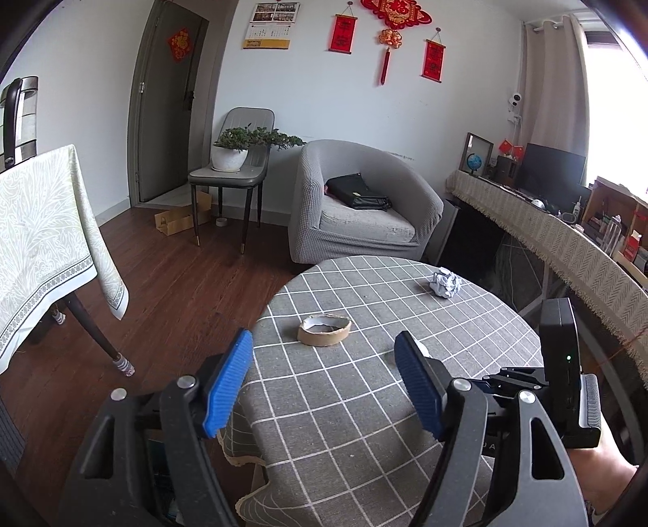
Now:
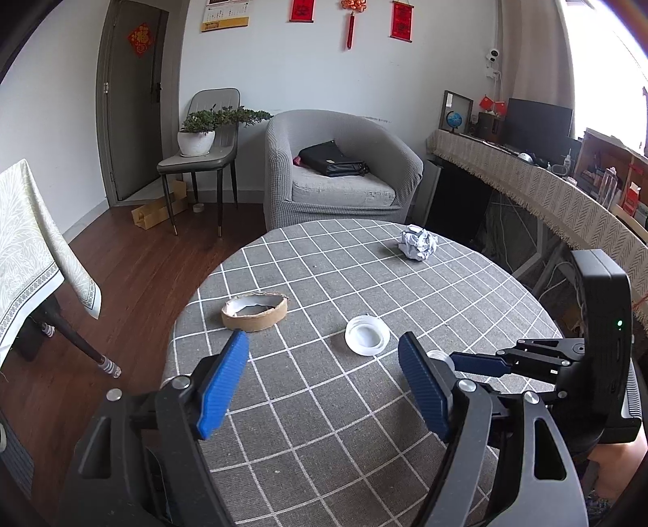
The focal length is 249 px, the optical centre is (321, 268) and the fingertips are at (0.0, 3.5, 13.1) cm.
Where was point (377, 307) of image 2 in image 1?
[416, 334]
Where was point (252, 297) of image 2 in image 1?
[321, 318]
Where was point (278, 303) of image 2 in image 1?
[345, 325]
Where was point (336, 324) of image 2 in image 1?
[387, 345]
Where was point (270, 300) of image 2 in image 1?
[336, 322]
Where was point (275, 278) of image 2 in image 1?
[334, 303]
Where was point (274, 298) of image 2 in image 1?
[340, 320]
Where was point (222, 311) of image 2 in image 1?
[301, 328]
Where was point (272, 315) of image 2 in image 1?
[340, 334]
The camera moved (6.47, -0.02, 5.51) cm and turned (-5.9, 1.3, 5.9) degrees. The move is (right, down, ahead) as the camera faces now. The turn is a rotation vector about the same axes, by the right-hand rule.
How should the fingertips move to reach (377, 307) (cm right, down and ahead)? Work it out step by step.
In image 1: (416, 334)
Lens distortion: too large to triangulate
Estimated depth ≈ 25.7 cm
Right of the camera ≈ 5.9 cm
Down from the camera ≈ 4.2 cm
From the fingertips = (right, down, depth) − fingertips = (5.9, 4.2, 25.7) − (0.0, 3.5, 13.1) = (5.9, 0.7, 12.6) cm
If I closed now, would that point be between the fingertips? no
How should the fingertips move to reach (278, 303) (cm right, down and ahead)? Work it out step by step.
In image 1: (345, 325)
Lens distortion: small
With the camera's turn undone = (345, 325) rotated by (5.9, -1.3, -5.9) degrees = (343, 296)
Parallax in x = 343 − 278 = 65 px
Pixels from centre = 343 − 321 = 22 px
Depth = (focal length × move right − pixels from centre × move ahead) / parallax = (249 × 6.47 − 22 × 5.51) / 65 = (1611.03 − 121.22) / 65 = 1489.81 / 65 = 22.9 cm
Right of the camera = (x − centre x) × depth / focal length = (278 − 321) × 22.9 / 249 = -4.0 cm
Down from the camera = (y − centre y) × depth / focal length = (303 − 268) × 22.9 / 249 = 3.2 cm
From the fingertips = (right, down, depth) − fingertips = (-4.0, 3.2, 22.9) − (0.0, 3.5, 13.1) = (-4.0, -0.3, 9.8) cm
If I closed now, would that point be between the fingertips? no
